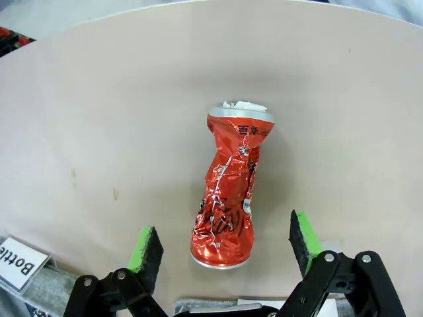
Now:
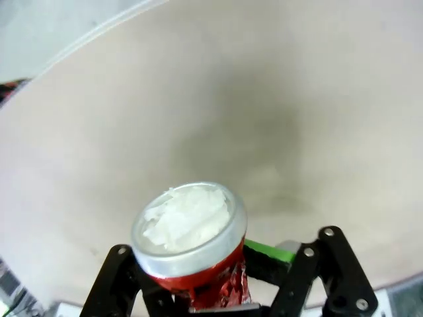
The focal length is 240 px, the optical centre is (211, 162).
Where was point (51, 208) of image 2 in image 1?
[56, 122]
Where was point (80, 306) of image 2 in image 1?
[27, 245]
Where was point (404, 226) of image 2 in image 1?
[357, 223]
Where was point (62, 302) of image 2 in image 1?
[10, 236]
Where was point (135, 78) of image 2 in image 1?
[178, 36]
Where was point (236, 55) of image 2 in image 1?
[247, 40]
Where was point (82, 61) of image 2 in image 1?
[147, 15]
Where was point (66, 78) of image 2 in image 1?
[129, 22]
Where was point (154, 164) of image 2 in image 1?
[165, 98]
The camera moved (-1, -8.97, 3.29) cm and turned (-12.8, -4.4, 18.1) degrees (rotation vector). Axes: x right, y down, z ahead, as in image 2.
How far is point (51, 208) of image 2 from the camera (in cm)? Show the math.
In image 1: (56, 122)
Lens distortion: too large to triangulate
Estimated depth ≈ 20.2 cm
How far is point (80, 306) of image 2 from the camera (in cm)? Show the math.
In image 1: (27, 245)
Lens distortion: too large to triangulate
Estimated depth ≈ 29.7 cm
